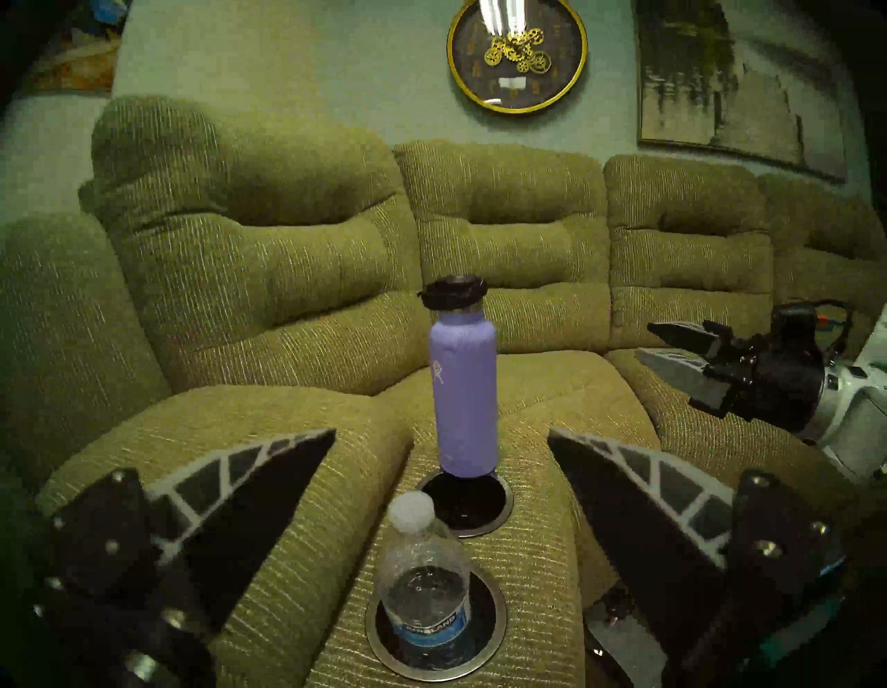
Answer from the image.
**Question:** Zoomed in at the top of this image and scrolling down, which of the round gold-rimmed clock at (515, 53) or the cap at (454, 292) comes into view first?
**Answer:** the round gold-rimmed clock

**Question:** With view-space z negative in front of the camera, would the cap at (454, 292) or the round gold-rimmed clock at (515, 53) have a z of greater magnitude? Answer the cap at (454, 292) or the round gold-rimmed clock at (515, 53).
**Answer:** the round gold-rimmed clock

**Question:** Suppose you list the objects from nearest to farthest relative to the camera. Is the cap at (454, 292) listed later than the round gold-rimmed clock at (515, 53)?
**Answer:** no

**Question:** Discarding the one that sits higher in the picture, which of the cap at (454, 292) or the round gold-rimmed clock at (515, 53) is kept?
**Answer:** the cap

